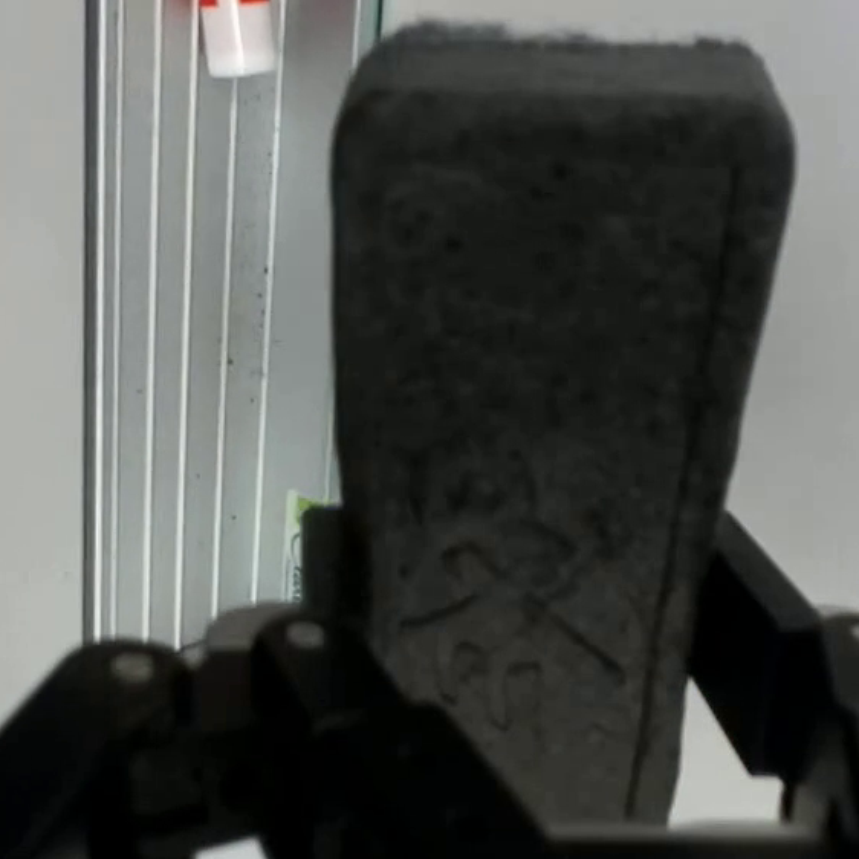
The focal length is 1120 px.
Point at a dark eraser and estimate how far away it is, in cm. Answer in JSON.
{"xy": [561, 168], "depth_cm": 11.7}
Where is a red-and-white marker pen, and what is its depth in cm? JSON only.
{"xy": [234, 3], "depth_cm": 28.8}
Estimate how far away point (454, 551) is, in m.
0.141
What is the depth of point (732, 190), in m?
0.117
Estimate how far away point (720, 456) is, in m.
0.133
